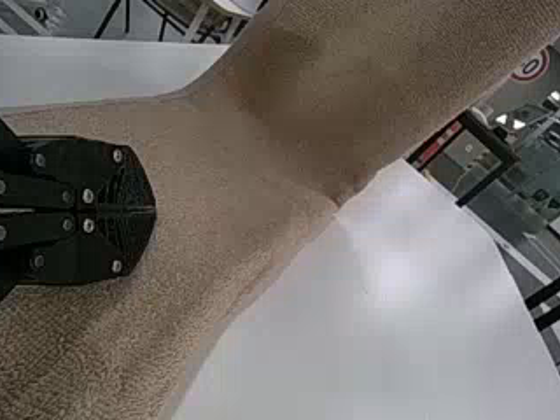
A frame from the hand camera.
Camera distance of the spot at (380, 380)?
About 24.7 cm
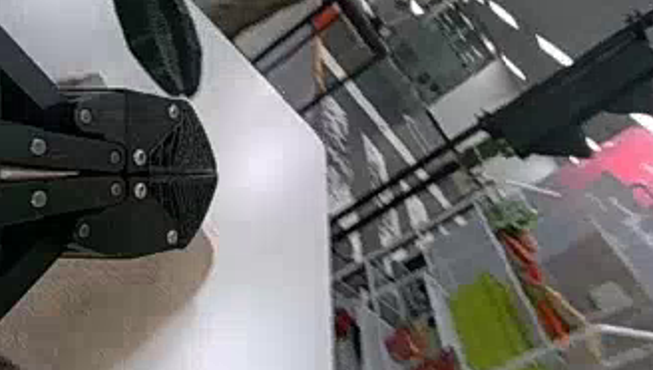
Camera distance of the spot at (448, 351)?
About 154.2 cm
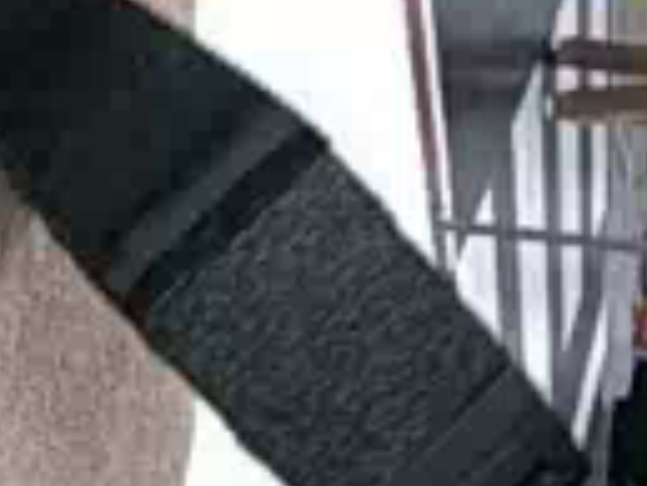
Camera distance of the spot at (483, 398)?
About 12.1 cm
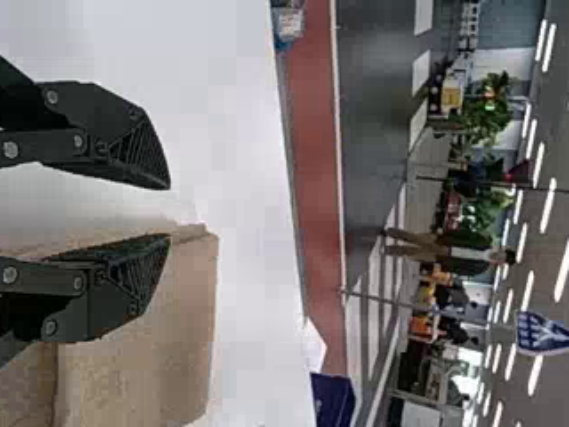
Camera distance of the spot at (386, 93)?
About 463.9 cm
